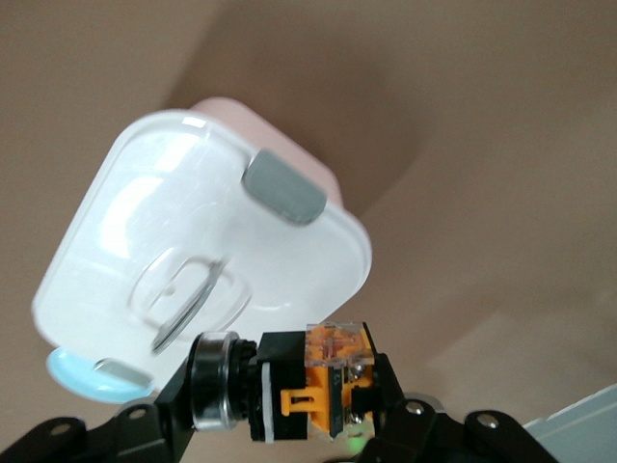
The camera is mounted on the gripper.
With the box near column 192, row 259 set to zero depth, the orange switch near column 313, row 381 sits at -8.2 inches.
